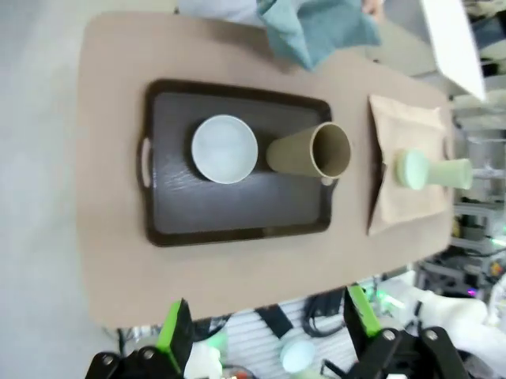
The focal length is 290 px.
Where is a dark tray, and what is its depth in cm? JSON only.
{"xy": [166, 198], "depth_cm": 49.7}
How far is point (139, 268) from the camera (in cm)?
48.1
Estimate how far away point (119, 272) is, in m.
0.462
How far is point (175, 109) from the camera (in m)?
0.493
